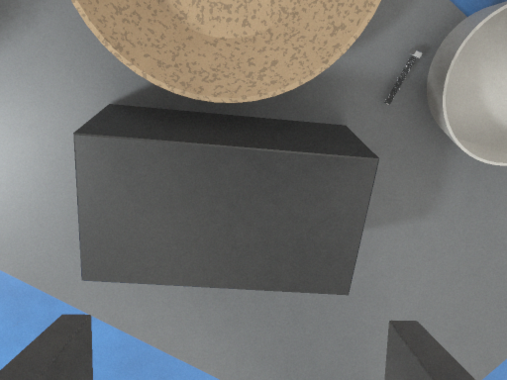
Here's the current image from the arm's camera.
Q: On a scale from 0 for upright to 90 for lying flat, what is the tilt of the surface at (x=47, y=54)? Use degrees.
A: 90
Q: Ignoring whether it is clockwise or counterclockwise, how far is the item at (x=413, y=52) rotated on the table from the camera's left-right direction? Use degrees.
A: 65
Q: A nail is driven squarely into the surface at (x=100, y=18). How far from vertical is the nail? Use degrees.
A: 54
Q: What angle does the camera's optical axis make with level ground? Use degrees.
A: 67
